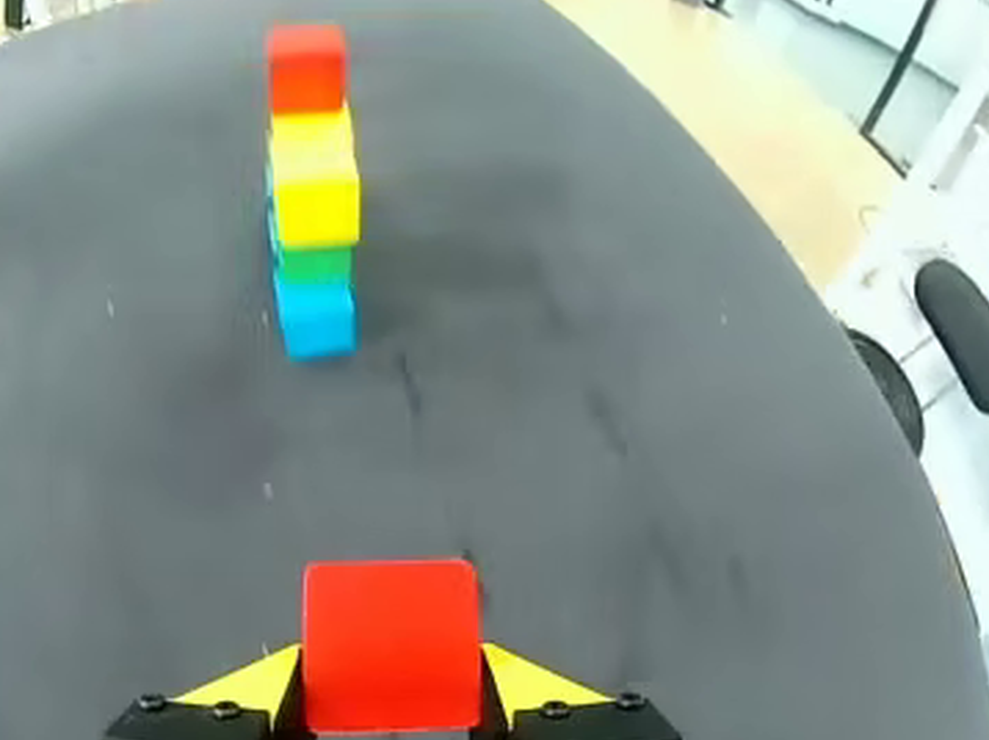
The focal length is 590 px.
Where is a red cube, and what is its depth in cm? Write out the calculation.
Pixel: (390, 628)
Edges: (301, 649), (478, 644)
Size in pixels = √((478 - 301)² + (649 - 644)²) = 177 px
Physical size ≈ 2.9 cm
Depth = focal length · physical size / size in pixels = 590 · 2.9 / 177 = 9.7 cm
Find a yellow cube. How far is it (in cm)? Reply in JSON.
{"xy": [313, 144], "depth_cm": 19.9}
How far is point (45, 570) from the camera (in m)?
0.203
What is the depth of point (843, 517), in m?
0.241
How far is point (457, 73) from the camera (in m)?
0.403
